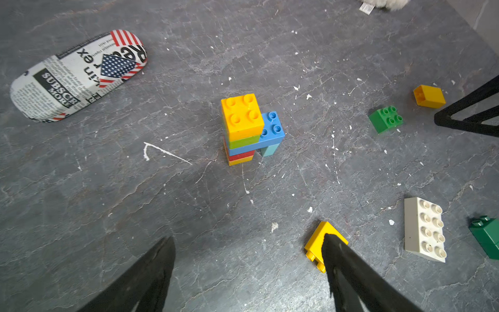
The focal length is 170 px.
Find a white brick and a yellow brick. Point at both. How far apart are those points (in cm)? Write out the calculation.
White brick: at (416, 206), depth ≈ 22.4 cm
Yellow brick: at (243, 120), depth ≈ 15.0 cm
Gap in the image plane ≈ 23.9 cm
Depth gap = 22.4 − 15.0 = 7.4 cm
Distance = √(gap in the image plane² + depth gap²) = √(23.9² + 7.4²) = 25.0 cm
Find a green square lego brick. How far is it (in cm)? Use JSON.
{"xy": [385, 118], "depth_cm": 26.8}
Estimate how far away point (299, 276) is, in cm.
19.7
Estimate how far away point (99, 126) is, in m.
0.230
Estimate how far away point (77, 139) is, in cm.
22.1
